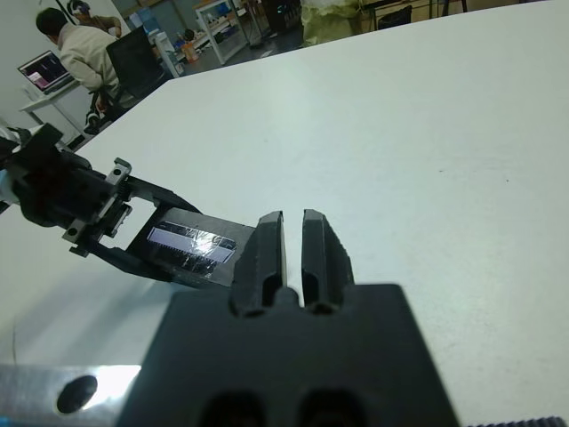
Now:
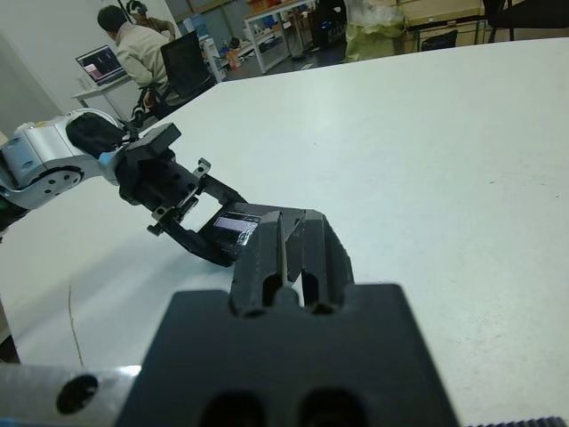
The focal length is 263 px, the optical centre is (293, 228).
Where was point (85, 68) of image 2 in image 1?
[29, 77]
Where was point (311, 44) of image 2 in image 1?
[269, 29]
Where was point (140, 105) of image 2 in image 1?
[93, 110]
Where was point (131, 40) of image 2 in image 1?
[74, 42]
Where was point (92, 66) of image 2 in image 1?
[37, 74]
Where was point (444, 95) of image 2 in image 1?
[397, 77]
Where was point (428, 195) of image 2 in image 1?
[384, 189]
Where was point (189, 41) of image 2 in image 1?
[137, 37]
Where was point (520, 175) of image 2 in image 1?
[477, 159]
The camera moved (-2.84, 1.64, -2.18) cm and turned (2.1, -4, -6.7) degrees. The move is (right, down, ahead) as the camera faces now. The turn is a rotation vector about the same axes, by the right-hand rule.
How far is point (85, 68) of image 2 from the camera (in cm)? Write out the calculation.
Match in image 1: (29, 77)
Lens distortion: too large to triangulate
Depth by eye ~ 229.1 cm
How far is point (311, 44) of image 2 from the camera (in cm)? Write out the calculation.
Match in image 1: (269, 29)
Lens distortion: small
Without the rotation = (269, 29) rotated by (-2.1, 4, 6.7) degrees = (310, 44)
Disparity in x = 310 - 311 = -1 px, too small to triangulate
Depth by eye ~ 386.1 cm
